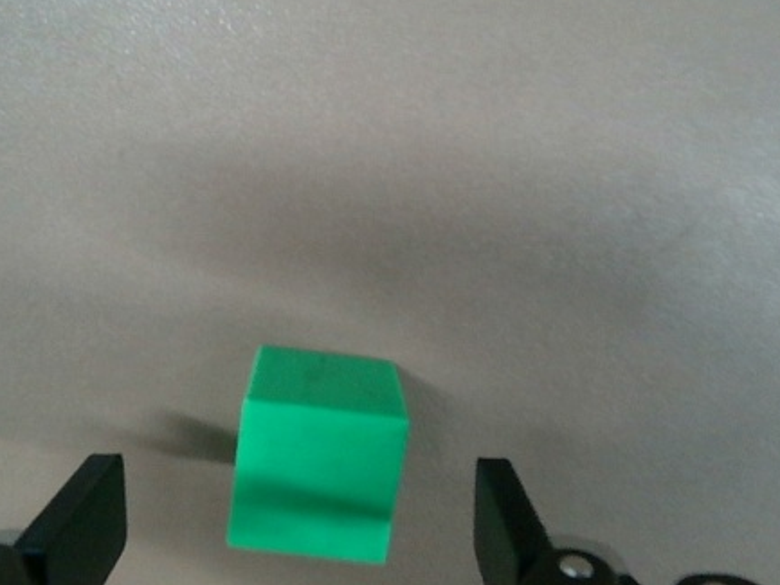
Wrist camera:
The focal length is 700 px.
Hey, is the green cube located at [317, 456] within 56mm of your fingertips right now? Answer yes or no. yes
